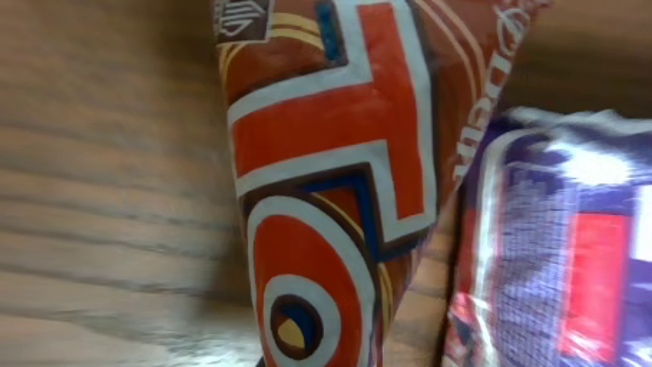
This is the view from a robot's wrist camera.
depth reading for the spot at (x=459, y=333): 16.0cm
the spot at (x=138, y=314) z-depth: 15.1cm
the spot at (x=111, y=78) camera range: 13.4cm
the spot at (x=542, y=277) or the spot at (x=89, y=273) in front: the spot at (x=542, y=277)
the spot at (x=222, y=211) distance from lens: 15.0cm
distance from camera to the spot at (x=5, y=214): 13.5cm
